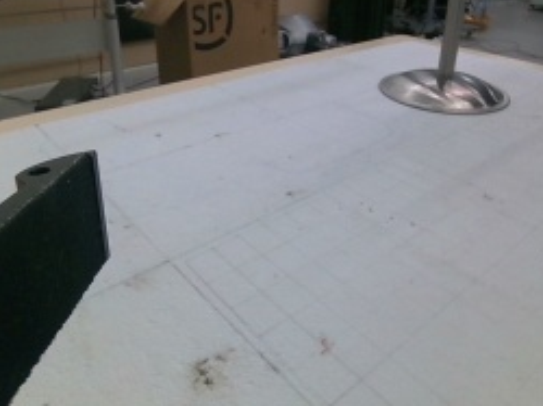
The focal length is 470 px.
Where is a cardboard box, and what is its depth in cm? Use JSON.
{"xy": [218, 20], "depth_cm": 187.4}
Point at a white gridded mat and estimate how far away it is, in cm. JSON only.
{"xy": [311, 244], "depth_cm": 29.6}
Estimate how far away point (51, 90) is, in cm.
227.3
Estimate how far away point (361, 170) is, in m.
0.390
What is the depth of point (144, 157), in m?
0.397
